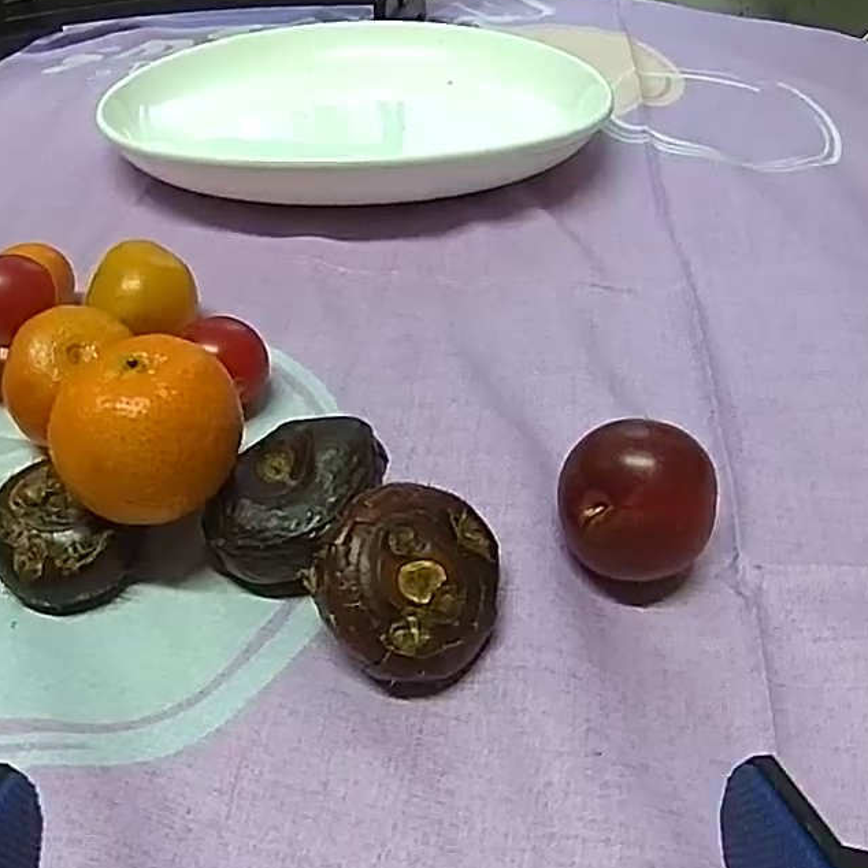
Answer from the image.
- direct distance the big orange at pixel (148, 427)–the white plate at pixel (323, 111): 32 centimetres.
- the big orange at pixel (148, 427) aperture needed: 4 centimetres.
- farther one between the white plate at pixel (323, 111) and the big orange at pixel (148, 427): The white plate.
